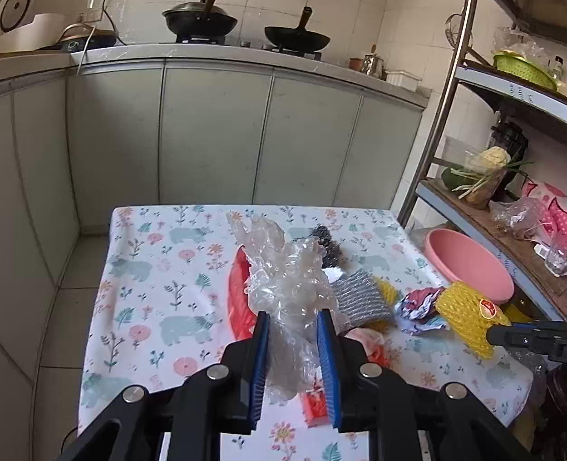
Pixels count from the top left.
Query: In terms of depth, which comes first from the camera: the metal shelf rack at 456,77 or the floral tablecloth at 152,286?
Result: floral tablecloth
Query: What depth would a depth sensor at the camera report for the surface at 246,17? Measure in m. Number only.
Result: 1.172
Query: The surface at 318,160 — depth? Measure in m. Number only.
Result: 1.185
Query: What's nearer the camera in this picture, the surface at 152,366 or the surface at 160,39?
Result: surface at 152,366
Query: Report the depth value at the surface at 238,379. Measure in m. Number only.
Result: 0.079
